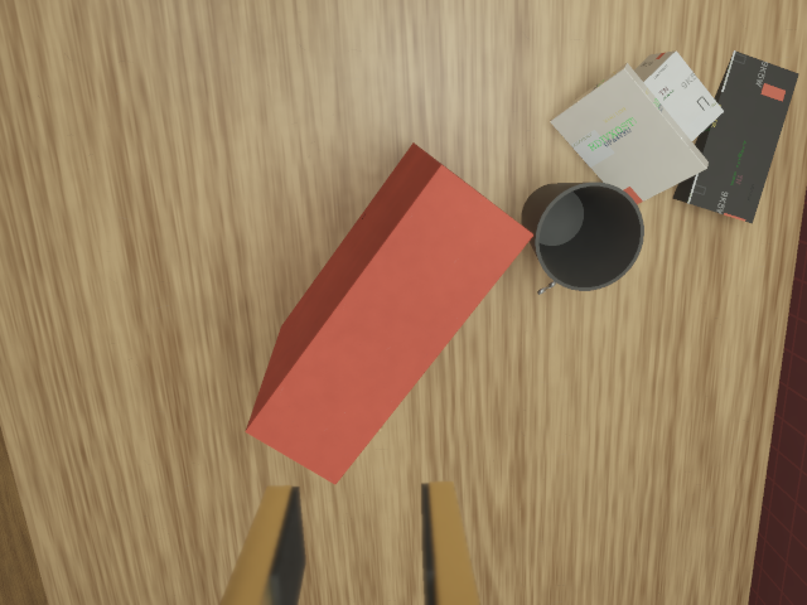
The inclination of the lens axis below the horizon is 72 degrees.
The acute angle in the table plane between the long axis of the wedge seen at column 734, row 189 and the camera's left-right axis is 73 degrees.
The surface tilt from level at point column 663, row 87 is 0 degrees.
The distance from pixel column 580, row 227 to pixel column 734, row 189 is 13.9 centimetres.
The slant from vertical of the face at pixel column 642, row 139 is 49 degrees.
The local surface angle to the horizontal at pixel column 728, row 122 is 12 degrees.
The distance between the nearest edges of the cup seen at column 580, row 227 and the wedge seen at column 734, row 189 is 7.9 centimetres.
